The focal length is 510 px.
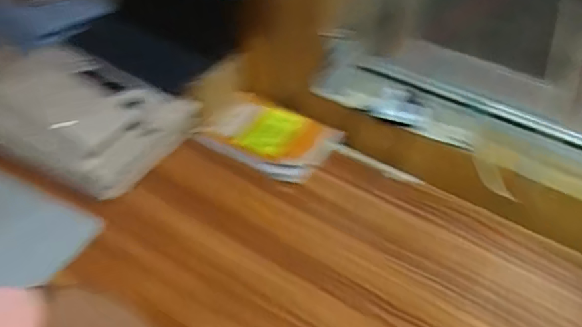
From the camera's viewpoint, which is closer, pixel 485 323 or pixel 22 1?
pixel 485 323

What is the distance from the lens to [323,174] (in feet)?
2.77

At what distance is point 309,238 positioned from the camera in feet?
2.45

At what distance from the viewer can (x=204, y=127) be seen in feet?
2.96

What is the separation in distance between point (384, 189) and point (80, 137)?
467 millimetres

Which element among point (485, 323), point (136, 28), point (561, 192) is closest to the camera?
point (485, 323)

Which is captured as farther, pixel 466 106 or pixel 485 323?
pixel 466 106

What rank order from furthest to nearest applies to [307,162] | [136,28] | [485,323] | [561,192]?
[136,28]
[307,162]
[561,192]
[485,323]

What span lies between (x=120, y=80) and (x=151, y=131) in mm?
100

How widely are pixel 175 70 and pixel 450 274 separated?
649 millimetres

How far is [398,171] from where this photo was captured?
2.795ft

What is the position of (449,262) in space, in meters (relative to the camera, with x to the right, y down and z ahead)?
(0.225, 0.140, 0.725)

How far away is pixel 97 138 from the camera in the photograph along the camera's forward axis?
29.15 inches

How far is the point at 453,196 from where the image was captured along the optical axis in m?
0.81

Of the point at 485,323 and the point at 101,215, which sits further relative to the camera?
the point at 101,215

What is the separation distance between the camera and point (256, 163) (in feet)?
2.78

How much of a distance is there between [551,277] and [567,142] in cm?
19.3

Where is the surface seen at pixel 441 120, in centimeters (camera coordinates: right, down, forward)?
(23.9, -6.8, 80.8)

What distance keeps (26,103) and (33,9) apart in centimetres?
36.1

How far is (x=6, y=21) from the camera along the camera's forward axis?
102.2 cm

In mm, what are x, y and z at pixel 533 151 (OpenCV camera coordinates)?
(362, -17, 760)

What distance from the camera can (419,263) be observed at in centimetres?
72.2

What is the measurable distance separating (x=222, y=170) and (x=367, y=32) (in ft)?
1.10
